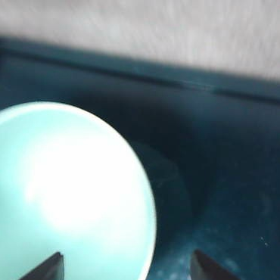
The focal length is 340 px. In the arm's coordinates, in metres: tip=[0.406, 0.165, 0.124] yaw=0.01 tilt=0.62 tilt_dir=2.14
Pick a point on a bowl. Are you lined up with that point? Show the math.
Bowl: at (40, 219)
Where the gripper would land if it went straight down: (153, 256)
Gap right in the picture: about -0.088 m
Gap up in the picture: about 0.018 m
Picture right, in the arm's axes = (cos(yaw), sin(yaw)) = (cos(0.01), sin(0.01)) = (1.000, 0.010)
Picture up, in the arm's axes = (-sin(yaw), cos(yaw)) = (-0.010, 1.000)
Move = gap right * picture right + gap up * picture up = -0.088 * (1.000, 0.010) + 0.018 * (-0.010, 1.000) = (-0.088, 0.017) m
New position = tip + move = (0.406, 0.165) + (-0.088, 0.017) = (0.318, 0.182) m
Length of the move = sqrt((-0.088)^2 + 0.017^2) = 0.090 m
Lined up (within 0.02 m)? 0.090 >= 0.02, so no
